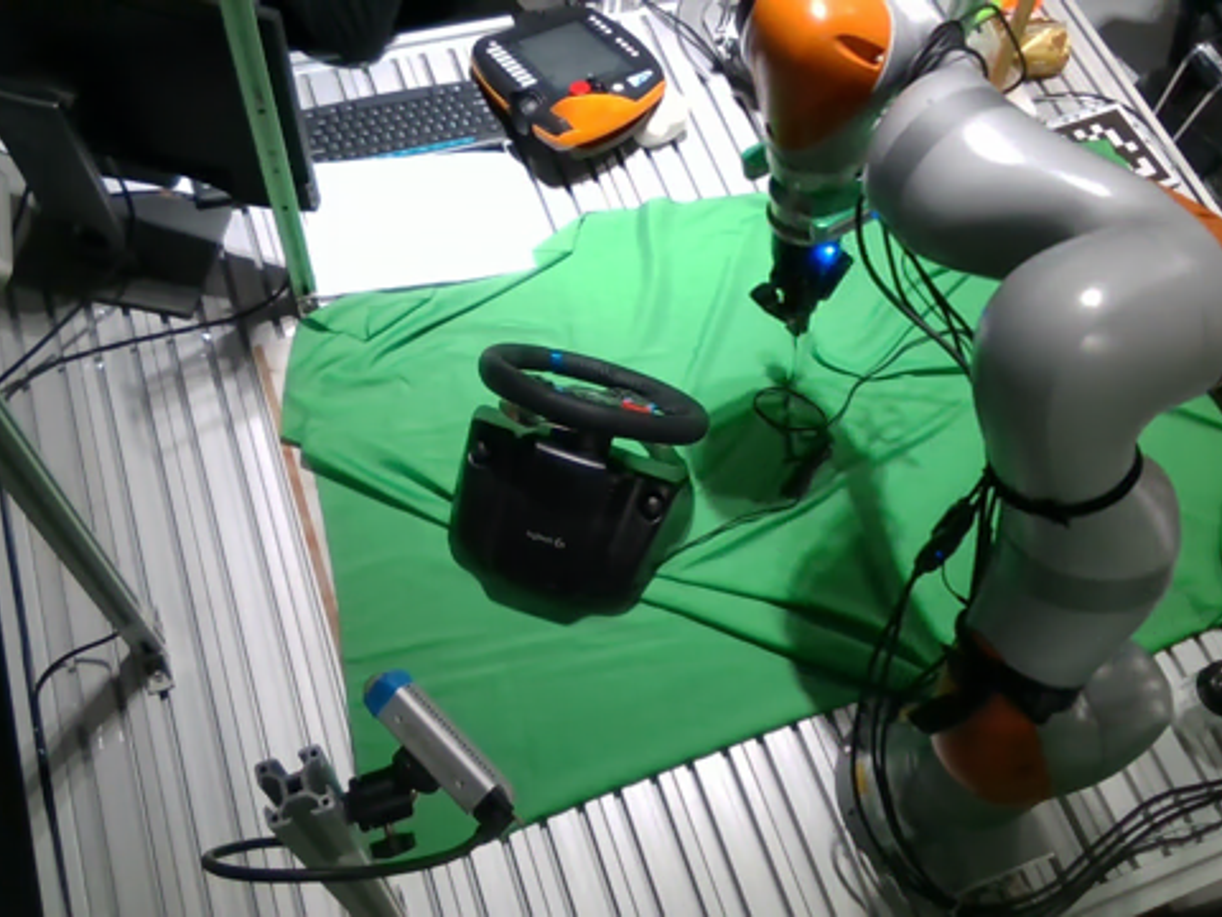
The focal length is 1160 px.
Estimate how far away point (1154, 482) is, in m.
0.83
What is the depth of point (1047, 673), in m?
0.91
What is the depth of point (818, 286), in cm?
128.0
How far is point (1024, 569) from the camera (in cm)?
89.9
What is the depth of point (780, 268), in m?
1.24
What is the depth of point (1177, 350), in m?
0.75
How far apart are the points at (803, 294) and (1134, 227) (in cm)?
50.7
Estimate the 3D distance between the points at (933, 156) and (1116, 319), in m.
0.21
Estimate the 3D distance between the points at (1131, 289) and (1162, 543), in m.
0.21
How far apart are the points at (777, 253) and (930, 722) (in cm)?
51.5
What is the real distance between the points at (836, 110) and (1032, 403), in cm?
38.6
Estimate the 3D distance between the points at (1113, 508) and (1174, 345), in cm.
13.0
